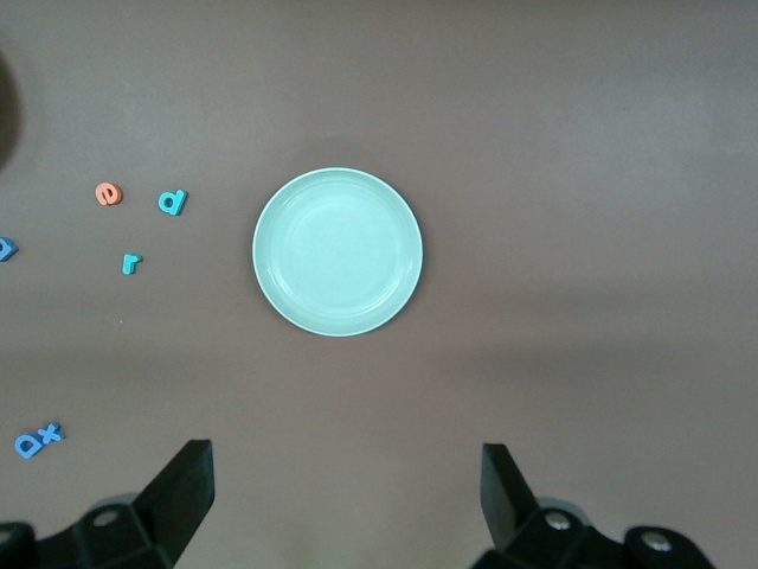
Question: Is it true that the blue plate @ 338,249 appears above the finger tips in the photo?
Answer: Yes.

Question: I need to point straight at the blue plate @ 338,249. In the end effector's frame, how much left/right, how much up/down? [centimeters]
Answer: Left 3.9 cm, up 5.8 cm.

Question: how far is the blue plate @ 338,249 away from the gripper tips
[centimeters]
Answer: 41.0 cm.

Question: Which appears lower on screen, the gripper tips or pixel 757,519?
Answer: Pixel 757,519.

